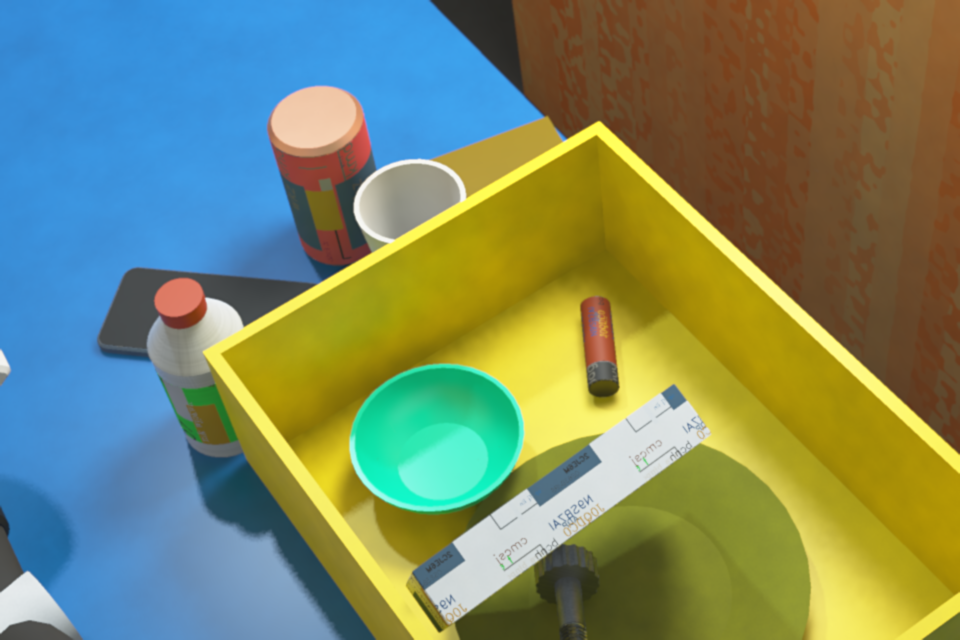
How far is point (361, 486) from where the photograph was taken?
1.09m

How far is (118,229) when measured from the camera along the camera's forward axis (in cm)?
125.4

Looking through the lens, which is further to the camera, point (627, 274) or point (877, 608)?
point (627, 274)

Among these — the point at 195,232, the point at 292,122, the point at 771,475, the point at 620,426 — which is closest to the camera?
the point at 620,426

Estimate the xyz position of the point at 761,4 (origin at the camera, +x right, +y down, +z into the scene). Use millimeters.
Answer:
(254, -285, 1511)

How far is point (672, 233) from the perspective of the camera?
107.2cm

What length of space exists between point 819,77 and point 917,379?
32.2cm

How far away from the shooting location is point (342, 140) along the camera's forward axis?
1.12m

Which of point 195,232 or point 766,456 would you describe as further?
point 195,232

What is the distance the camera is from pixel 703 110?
5.650 ft

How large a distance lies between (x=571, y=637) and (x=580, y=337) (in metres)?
0.25

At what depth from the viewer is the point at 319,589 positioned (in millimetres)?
1047

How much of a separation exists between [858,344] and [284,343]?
810 mm

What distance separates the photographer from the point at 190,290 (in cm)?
103.3

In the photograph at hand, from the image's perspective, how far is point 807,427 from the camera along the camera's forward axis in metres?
1.05

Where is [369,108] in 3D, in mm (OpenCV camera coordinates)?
(-86, -165, 1303)

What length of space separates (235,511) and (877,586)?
16.06 inches
